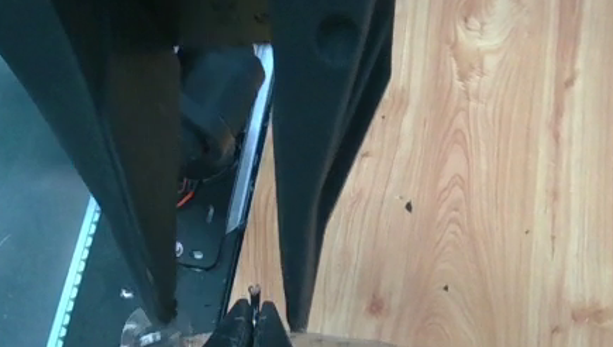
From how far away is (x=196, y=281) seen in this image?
481 mm

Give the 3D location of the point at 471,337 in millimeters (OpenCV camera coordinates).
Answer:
(129, 129, 470)

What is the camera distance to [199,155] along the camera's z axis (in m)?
0.41

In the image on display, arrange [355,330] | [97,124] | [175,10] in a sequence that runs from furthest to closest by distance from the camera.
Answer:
[355,330] → [175,10] → [97,124]

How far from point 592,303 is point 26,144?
1.616ft

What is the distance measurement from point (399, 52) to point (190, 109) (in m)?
0.25

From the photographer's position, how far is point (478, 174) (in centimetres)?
52.6

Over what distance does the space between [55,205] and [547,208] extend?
41.3 cm

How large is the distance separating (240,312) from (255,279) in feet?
1.18

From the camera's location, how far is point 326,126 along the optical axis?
0.12 metres

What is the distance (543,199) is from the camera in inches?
20.37

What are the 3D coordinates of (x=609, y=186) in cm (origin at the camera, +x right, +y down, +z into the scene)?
(25.5, 1.2, 52.3)

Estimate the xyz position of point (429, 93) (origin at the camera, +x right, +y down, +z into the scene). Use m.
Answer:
(0.108, -0.069, 0.555)

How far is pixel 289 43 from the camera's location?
0.11 meters

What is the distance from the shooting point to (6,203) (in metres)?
0.50

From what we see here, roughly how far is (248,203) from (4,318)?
217 mm

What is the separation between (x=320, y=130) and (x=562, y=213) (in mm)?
447

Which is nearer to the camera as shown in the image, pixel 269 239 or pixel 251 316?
pixel 251 316

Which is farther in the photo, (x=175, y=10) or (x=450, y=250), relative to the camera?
(x=450, y=250)

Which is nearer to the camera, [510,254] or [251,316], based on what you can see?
[251,316]

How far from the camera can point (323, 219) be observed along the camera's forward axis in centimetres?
14.0

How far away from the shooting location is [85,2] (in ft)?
0.37

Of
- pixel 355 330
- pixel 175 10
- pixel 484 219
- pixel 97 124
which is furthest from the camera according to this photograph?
pixel 484 219
